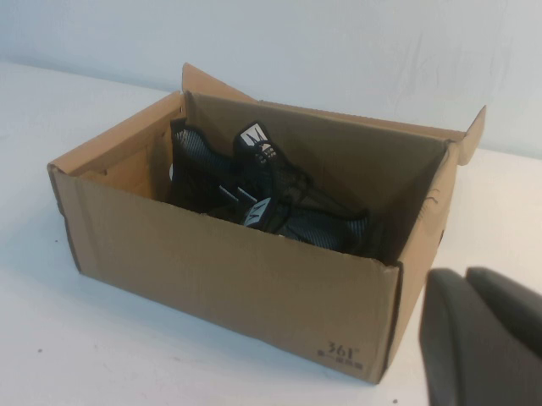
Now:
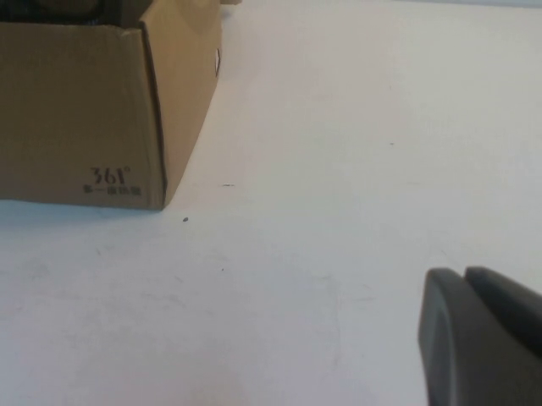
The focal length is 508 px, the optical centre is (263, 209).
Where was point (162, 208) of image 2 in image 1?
[376, 383]
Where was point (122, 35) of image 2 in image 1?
[384, 271]
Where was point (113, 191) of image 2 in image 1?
[340, 361]
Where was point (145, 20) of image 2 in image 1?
[402, 261]
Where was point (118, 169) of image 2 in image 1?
[349, 348]
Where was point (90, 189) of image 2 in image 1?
[322, 354]
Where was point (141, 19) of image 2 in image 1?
[400, 259]
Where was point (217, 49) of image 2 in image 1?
[442, 230]
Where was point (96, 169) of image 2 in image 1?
[332, 343]
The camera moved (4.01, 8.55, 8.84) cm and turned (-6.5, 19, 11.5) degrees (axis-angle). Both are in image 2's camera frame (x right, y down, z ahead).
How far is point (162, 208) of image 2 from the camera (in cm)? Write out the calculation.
Same point in image 1: (376, 383)
Lens distortion: small
Corrected for the turn = (376, 383) rotated by (6.5, -19, -11.5) degrees = (231, 309)
Shift in y = 309 - 208 = 101 px
Pixels from centre = 309 - 209 = 100 px
Depth = (focal length * move down - pixels from centre * move ahead) / shift = (508 * 8.55 - 100 * 8.84) / 101 = (4343.4 - 884) / 101 = 3459.4 / 101 = 34.3 cm
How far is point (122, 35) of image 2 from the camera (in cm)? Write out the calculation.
Same point in image 1: (384, 271)
Lens distortion: small
Corrected for the turn = (384, 271) rotated by (6.5, -19, -11.5) degrees = (218, 204)
Shift in y = 204 - 35 = 169 px
Pixels from centre = 204 - 209 = -5 px
Depth = (focal length * move down - pixels from centre * move ahead) / shift = (508 * 8.55 - (-5) * 8.84) / 169 = (4343.4 - (-44.2)) / 169 = 4387.6 / 169 = 26.0 cm
